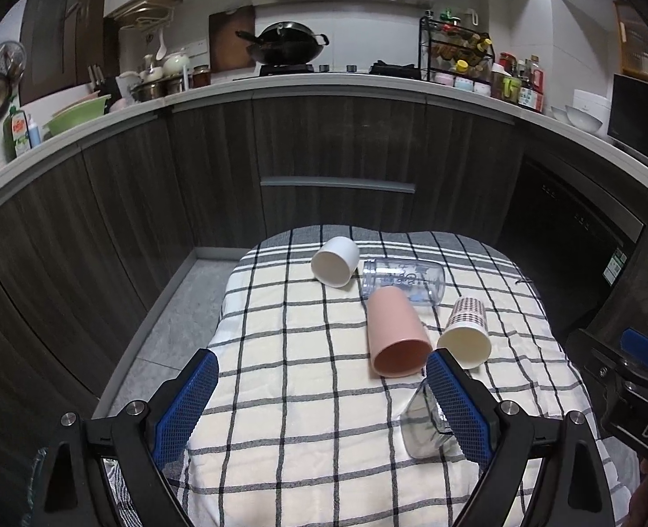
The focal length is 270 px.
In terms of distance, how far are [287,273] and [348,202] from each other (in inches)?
25.09

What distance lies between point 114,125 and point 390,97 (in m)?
0.917

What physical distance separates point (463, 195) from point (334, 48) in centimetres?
100.0

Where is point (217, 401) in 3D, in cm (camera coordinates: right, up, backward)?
(-12.9, -16.6, -28.3)

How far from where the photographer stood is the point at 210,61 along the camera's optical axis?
3.753 ft

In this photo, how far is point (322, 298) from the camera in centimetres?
43.0

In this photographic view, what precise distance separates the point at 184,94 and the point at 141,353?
39.65 inches

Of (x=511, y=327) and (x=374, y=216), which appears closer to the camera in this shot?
(x=511, y=327)

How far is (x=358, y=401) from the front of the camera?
0.292 m

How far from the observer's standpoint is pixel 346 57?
3.716 ft

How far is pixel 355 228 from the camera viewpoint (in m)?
0.602

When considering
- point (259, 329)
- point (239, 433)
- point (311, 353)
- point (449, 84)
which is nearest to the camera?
point (239, 433)

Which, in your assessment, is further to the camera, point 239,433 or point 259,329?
point 259,329

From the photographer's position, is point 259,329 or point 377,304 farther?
point 259,329

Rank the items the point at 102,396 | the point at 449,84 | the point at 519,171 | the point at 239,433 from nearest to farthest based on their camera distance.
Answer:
the point at 239,433
the point at 102,396
the point at 519,171
the point at 449,84

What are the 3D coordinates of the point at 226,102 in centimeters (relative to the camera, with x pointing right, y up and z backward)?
(-35.5, 59.2, -82.9)

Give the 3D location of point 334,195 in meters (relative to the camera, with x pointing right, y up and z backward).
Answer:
(0.038, 0.263, -1.029)

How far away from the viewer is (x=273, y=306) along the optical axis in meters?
0.415

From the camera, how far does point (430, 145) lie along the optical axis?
863 millimetres

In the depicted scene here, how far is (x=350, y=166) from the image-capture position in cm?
95.6

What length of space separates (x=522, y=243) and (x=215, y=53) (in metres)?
1.768

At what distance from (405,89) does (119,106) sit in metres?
1.279

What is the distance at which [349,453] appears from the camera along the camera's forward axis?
23.8 cm
